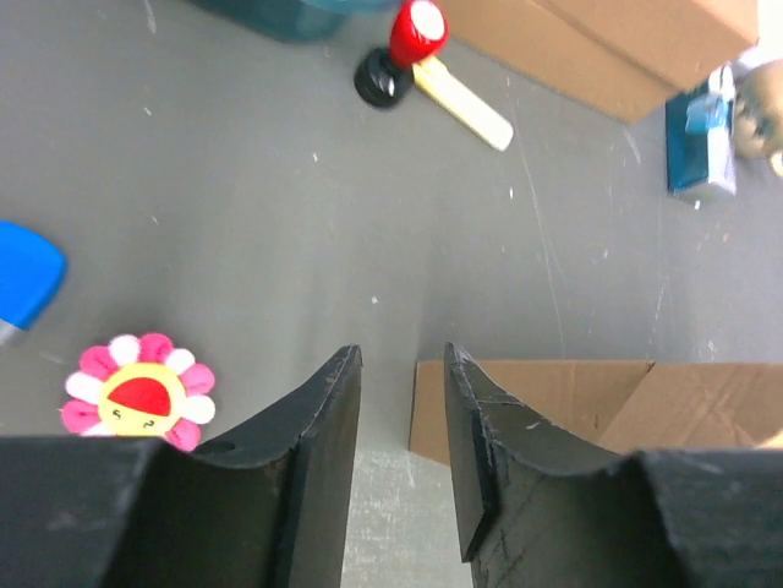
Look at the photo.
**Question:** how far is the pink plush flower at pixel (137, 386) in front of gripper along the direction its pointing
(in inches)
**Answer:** 1.4 in

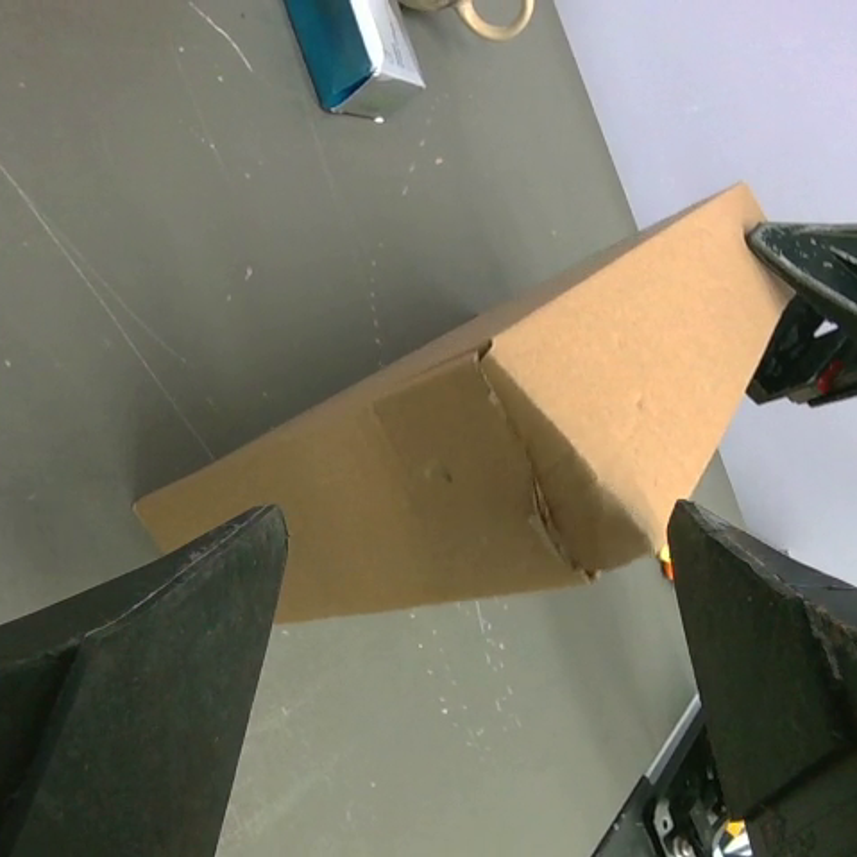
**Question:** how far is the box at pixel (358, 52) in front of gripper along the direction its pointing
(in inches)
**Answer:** 12.9 in

